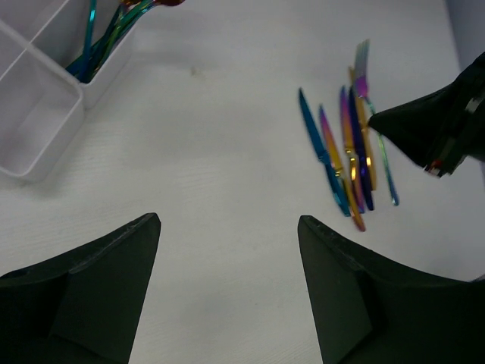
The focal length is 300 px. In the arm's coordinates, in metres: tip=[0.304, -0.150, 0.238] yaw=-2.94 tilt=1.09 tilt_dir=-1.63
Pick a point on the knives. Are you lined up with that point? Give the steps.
Knives: pixel (348, 140)
Going straight down, the gripper lands at: (153, 225)
Gap right in the image ≈ 0.301 m
Gap up in the image ≈ 0.140 m
Image right, in the arm's axes = (cos(yaw), sin(yaw)) = (cos(-2.94), sin(-2.94)) = (-0.980, -0.200)
Image up, in the arm's axes = (-sin(yaw), cos(yaw)) = (0.200, -0.980)
Move = gap right × image right + gap up × image up = 0.301 × (-0.980, -0.200) + 0.140 × (0.200, -0.980) = (-0.267, -0.197) m
Goal = tip + move = (0.304, -0.150) + (-0.267, -0.197) = (0.037, -0.347) m
Distance to move = √((-0.267)² + (-0.197)²) = 0.332 m
Lined up (within 0.02 m)? 0.332 ≥ 0.02, so no
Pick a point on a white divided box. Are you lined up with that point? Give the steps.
White divided box: pixel (29, 106)
Going straight down, the gripper lands at: (153, 225)
Gap right in the image ≈ -0.129 m
Gap up in the image ≈ 0.115 m
Image right, in the arm's axes = (cos(yaw), sin(yaw)) = (cos(-2.94), sin(-2.94)) = (-0.980, -0.200)
Image up, in the arm's axes = (-sin(yaw), cos(yaw)) = (0.200, -0.980)
Move = gap right × image right + gap up × image up = -0.129 × (-0.980, -0.200) + 0.115 × (0.200, -0.980) = (0.149, -0.087) m
Goal = tip + move = (0.304, -0.150) + (0.149, -0.087) = (0.453, -0.237) m
Distance to move = √(0.149² + (-0.087)²) = 0.173 m
Lined up (within 0.02 m)? 0.173 ≥ 0.02, so no
